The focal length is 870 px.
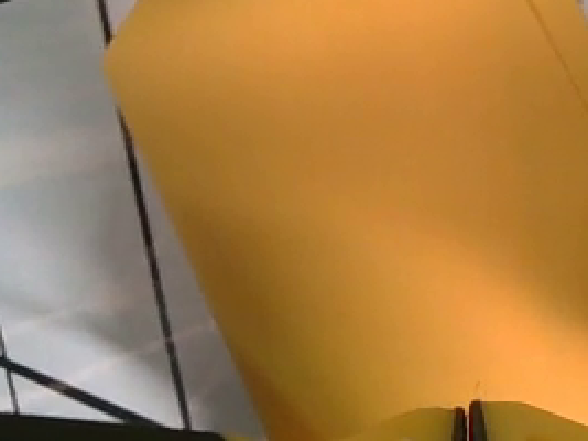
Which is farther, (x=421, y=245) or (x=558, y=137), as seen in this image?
(x=421, y=245)

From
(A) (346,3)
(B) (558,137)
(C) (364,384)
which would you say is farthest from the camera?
(C) (364,384)

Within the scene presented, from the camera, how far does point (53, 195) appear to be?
0.712ft

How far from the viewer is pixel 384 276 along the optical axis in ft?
0.430

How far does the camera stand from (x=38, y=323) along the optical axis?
247 mm

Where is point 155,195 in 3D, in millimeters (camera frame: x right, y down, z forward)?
(-27, -5, 179)

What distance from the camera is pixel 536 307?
0.358ft

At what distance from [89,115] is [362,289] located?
0.276 feet

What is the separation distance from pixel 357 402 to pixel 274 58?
57mm

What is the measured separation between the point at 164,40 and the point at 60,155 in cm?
5.9

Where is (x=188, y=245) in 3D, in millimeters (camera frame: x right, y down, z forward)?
(-20, 4, 174)

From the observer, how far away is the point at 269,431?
16.8cm

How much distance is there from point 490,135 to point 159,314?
103mm

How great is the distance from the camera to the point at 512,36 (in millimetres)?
100

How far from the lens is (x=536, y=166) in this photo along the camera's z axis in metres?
0.103

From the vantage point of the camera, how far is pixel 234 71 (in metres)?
0.146

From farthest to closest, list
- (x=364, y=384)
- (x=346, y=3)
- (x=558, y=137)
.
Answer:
(x=364, y=384) > (x=346, y=3) > (x=558, y=137)

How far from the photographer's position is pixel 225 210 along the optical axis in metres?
0.160

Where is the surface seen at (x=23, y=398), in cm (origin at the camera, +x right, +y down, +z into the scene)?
(-7.5, 5.0, 27.1)

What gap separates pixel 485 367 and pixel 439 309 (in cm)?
1.0

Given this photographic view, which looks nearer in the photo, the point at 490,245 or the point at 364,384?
the point at 490,245

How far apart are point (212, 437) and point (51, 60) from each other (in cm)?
9.5
